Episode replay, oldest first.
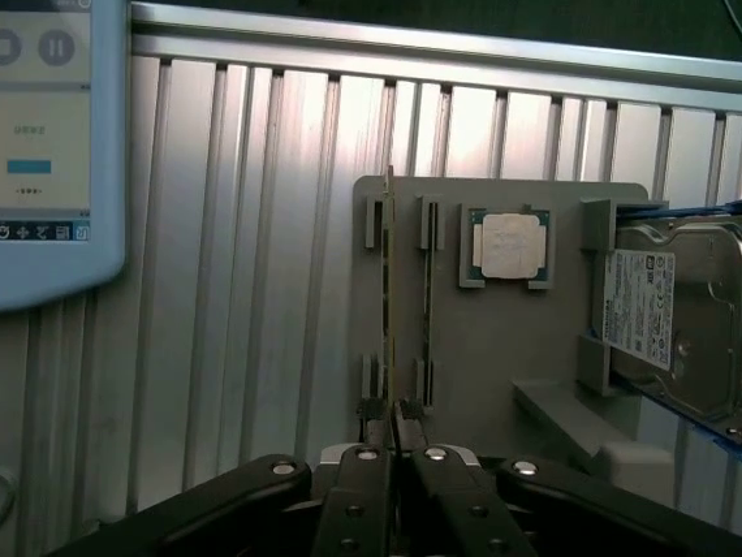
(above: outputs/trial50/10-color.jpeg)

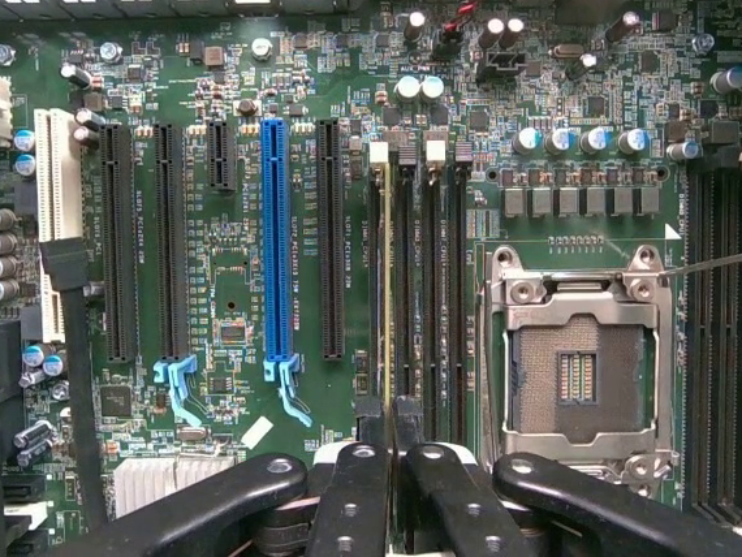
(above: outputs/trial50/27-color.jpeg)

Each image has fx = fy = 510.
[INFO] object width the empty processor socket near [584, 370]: 5 centimeters
